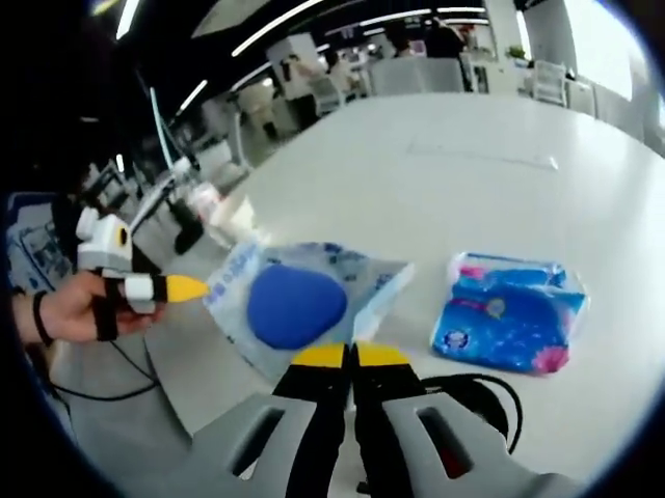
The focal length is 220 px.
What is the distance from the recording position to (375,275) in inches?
6.27

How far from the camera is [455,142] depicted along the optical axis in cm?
36.2

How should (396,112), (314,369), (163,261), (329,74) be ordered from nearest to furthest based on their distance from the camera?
(314,369), (396,112), (163,261), (329,74)

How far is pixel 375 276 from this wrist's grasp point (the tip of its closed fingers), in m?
0.05

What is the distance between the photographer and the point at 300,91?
2.54 meters

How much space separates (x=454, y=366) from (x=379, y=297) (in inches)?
3.46

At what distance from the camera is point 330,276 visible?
181 millimetres

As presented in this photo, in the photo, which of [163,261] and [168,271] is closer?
[168,271]

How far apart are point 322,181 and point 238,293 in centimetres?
26.6

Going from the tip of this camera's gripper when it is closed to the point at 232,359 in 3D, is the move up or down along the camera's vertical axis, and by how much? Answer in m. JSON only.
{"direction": "down", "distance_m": 0.076}

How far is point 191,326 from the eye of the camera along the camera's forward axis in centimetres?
25.6

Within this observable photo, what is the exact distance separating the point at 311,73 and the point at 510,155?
118.80 inches

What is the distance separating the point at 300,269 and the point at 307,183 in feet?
0.86

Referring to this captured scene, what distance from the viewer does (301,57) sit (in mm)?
2277

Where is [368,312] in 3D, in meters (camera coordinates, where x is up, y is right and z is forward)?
(-0.045, 0.017, 0.140)

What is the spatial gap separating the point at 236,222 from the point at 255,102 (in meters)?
4.53

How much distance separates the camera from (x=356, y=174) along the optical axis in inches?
14.90

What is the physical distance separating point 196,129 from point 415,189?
4802 millimetres

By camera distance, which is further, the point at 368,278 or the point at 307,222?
the point at 307,222

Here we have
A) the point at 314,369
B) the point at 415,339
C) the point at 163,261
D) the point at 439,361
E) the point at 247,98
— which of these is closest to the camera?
the point at 314,369

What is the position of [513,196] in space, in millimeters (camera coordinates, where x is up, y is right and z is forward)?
(64, 231, 228)

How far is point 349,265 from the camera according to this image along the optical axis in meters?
0.18

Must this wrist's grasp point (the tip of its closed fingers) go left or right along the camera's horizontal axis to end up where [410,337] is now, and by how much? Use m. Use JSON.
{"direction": "right", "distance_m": 0.047}

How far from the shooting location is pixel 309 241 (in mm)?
296

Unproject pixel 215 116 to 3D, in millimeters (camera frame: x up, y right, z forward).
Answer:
(2608, -2599, 3426)

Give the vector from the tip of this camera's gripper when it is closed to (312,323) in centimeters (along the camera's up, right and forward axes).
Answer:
(-0.4, -3.4, 2.8)

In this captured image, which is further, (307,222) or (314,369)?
(307,222)
